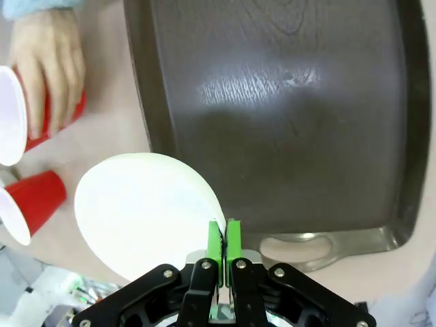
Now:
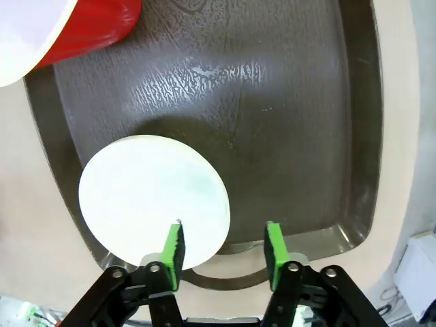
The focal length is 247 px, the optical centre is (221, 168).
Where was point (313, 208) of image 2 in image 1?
[369, 209]
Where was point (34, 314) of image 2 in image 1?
[77, 288]
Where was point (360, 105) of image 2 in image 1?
[413, 126]
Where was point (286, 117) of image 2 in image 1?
[356, 130]
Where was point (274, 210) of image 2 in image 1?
[338, 207]
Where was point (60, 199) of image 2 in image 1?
hidden
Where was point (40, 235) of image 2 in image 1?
hidden
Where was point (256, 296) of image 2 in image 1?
hidden
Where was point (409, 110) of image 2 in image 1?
out of view
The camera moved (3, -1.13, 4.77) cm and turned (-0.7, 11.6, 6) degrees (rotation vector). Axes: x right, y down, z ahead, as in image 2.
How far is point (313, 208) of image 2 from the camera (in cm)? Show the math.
Match in image 1: (369, 209)
Lens distortion: too large to triangulate
Estimated depth ≈ 22.8 cm
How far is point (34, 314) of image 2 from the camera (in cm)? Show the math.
Match in image 1: (77, 288)
Lens distortion: too large to triangulate
Estimated depth ≈ 54.0 cm
